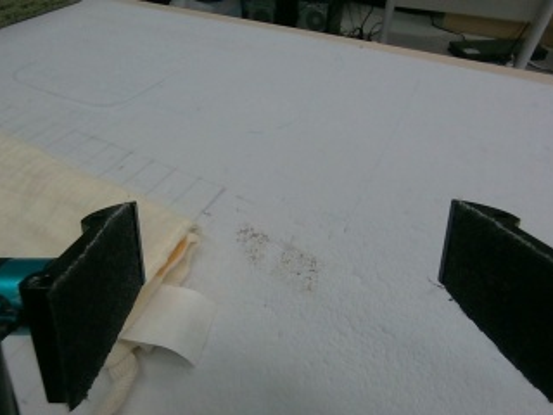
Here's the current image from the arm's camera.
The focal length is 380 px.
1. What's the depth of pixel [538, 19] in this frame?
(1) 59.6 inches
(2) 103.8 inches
1
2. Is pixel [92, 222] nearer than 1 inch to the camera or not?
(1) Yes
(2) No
2
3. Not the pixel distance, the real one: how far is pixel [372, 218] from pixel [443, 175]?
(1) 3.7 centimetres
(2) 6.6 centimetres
2
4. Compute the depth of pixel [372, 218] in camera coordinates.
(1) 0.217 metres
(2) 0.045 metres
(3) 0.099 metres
1
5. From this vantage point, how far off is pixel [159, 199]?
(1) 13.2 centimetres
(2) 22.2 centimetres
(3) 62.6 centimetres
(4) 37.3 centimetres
2
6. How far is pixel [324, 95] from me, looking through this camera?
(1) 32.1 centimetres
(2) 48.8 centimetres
1
